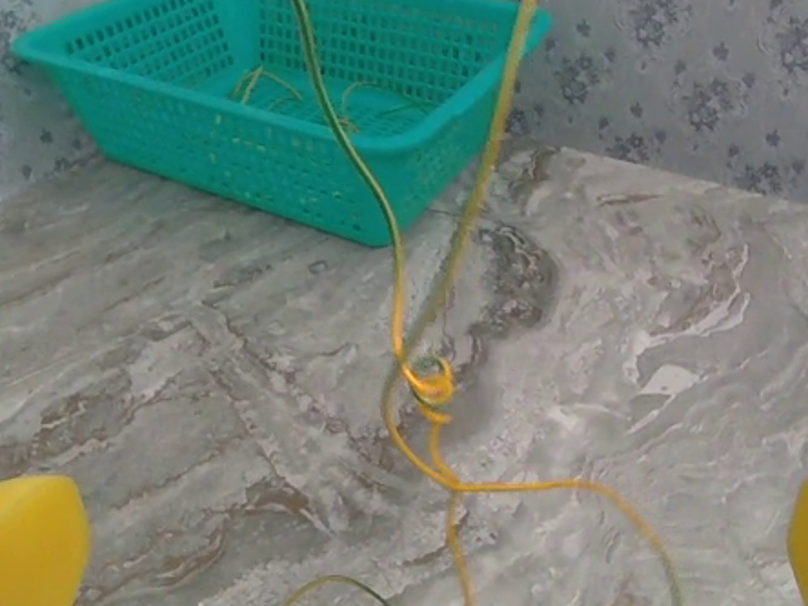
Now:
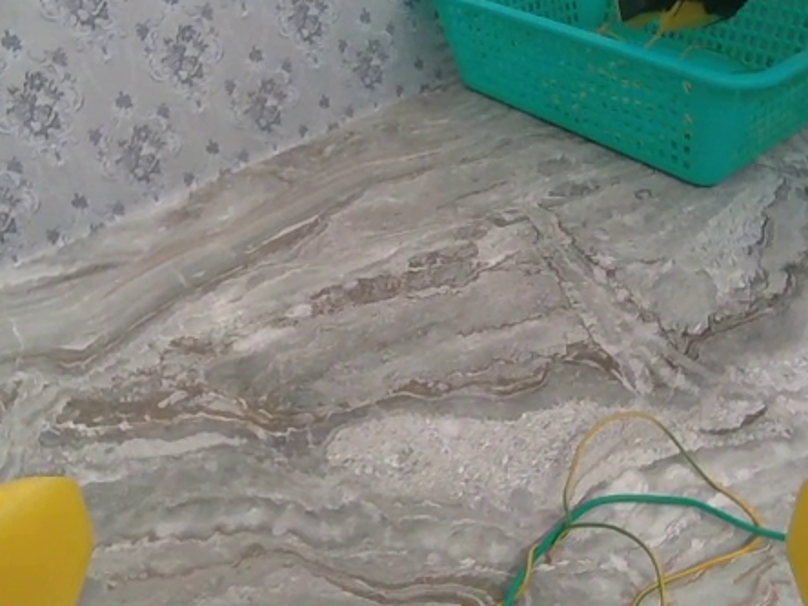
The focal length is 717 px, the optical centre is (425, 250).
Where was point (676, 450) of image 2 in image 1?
[378, 602]
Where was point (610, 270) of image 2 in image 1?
[289, 373]
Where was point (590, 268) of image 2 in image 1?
[267, 376]
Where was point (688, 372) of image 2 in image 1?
[384, 488]
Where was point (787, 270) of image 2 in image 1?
[471, 332]
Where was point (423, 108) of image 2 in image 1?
[56, 193]
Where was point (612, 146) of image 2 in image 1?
[279, 213]
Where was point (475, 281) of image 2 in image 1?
[130, 424]
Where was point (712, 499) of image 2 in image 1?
out of view
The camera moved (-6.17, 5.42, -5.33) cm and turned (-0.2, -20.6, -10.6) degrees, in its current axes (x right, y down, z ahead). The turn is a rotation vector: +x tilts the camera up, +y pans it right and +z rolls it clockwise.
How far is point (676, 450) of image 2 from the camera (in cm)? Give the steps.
Same point in image 1: (378, 602)
Lens distortion: small
With the camera's turn undone = (378, 602) rotated by (0.2, 20.6, 10.6) degrees = (573, 617)
Shift in y = 617 − 450 = 167 px
Pixels from centre = 617 − 250 = 367 px
Depth = (focal length × move down − pixels from centre × move ahead) / shift = (717 × 5.42 − 367 × (-5.33)) / 167 = (3886.14 − (-1956.11)) / 167 = 5842.25 / 167 = 35.0 cm
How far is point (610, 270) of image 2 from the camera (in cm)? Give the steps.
Same point in image 1: (289, 373)
Lens distortion: small
With the camera's turn undone = (289, 373) rotated by (0.2, 20.6, 10.6) degrees = (528, 366)
Shift in y = 366 − 270 = 96 px
Pixels from centre = 366 − 250 = 116 px
Depth = (focal length × move down − pixels from centre × move ahead) / shift = (717 × 5.42 − 116 × (-5.33)) / 96 = (3886.14 − (-618.28)) / 96 = 4504.42 / 96 = 46.9 cm
